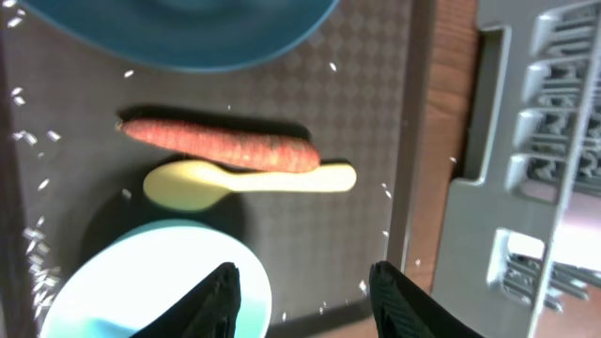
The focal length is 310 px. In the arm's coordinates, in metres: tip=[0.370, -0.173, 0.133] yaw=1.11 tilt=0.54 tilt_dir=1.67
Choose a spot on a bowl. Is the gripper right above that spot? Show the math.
Bowl: pixel (145, 271)
Spot straight below the gripper: (215, 188)
Gap right in the image ≈ -0.048 m
Gap up in the image ≈ -0.054 m
Image right, in the arm's axes = (cos(yaw), sin(yaw)) = (cos(1.11), sin(1.11)) = (0.445, 0.896)
Image up, in the arm's axes = (-sin(yaw), cos(yaw)) = (-0.896, 0.445)
Move = gap right × image right + gap up × image up = -0.048 × (0.445, 0.896) + (-0.054) × (-0.896, 0.445) = (0.027, -0.067) m
Goal = tip + move = (0.370, -0.173) + (0.027, -0.067) = (0.397, -0.240) m
Distance to move = √(0.027² + (-0.067)²) = 0.072 m
Lined up (within 0.02 m)? 0.072 ≥ 0.02, so no
